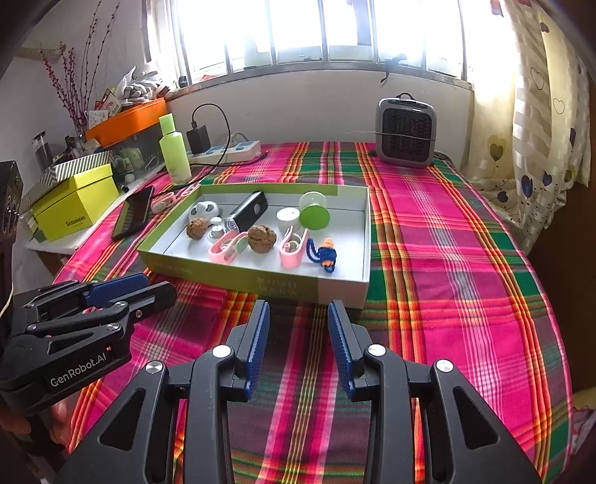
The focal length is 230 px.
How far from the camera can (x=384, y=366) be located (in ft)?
0.222

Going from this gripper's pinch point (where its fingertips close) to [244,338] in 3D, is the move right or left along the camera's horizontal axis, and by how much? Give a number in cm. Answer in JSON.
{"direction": "left", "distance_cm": 2.1}

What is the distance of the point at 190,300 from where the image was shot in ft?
0.665

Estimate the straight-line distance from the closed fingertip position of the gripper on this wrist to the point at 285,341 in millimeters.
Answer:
52

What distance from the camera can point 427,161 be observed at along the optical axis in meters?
0.363

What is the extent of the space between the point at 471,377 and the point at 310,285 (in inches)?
6.03

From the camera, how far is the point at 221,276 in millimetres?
195

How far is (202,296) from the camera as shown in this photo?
206 mm

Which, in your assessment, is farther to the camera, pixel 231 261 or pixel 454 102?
pixel 454 102

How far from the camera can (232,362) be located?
2.82 inches

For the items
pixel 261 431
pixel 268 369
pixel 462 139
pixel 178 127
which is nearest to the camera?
pixel 261 431

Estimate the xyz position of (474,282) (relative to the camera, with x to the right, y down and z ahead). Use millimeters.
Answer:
(181, 33, 179)

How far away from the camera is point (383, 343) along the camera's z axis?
6.10 inches

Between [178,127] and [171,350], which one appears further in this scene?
[178,127]

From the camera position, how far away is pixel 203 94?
542 millimetres

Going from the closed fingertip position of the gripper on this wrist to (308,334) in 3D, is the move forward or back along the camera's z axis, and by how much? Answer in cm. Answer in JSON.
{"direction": "forward", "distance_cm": 4.0}

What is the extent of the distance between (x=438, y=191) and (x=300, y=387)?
13.63 inches

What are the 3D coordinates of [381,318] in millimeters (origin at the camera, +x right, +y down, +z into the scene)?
(69, 56, 172)

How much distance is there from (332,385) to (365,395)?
0.279 feet

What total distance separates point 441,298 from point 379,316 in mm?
65

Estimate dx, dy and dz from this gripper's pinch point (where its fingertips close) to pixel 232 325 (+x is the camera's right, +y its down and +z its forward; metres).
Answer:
(-0.055, 0.027, 0.052)

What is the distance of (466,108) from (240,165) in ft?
2.177

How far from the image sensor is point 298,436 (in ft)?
0.366

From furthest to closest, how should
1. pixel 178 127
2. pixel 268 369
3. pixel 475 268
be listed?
pixel 178 127 → pixel 475 268 → pixel 268 369

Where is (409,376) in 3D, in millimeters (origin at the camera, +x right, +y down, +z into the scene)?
(40, 45, 65)

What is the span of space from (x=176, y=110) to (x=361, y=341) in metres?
0.810

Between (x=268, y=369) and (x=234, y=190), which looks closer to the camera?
(x=268, y=369)
